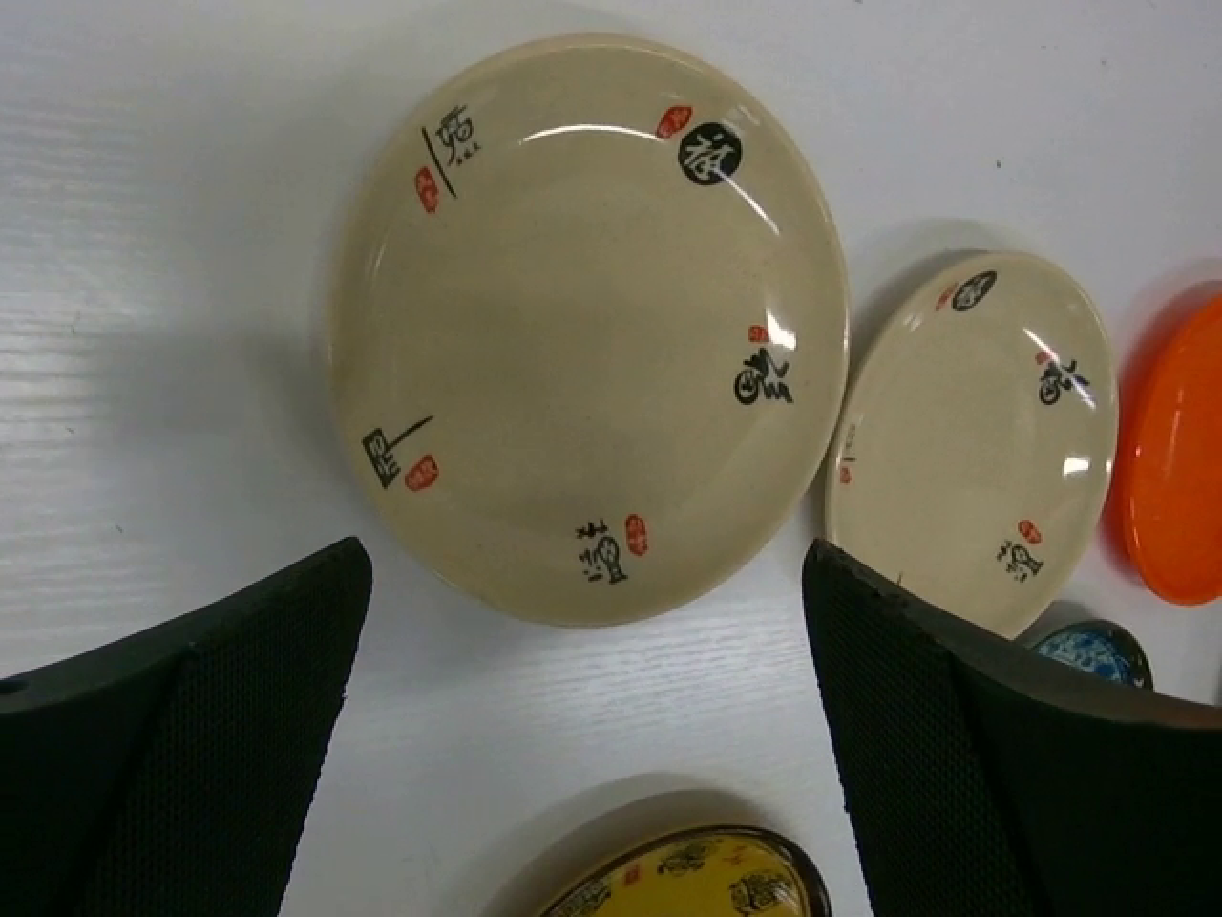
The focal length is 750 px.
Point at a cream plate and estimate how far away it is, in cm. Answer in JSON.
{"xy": [587, 358], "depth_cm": 20.8}
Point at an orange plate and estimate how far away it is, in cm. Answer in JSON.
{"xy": [1169, 476], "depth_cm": 34.3}
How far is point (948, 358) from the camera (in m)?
0.269
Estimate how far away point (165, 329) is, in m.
0.164
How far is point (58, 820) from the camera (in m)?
0.066
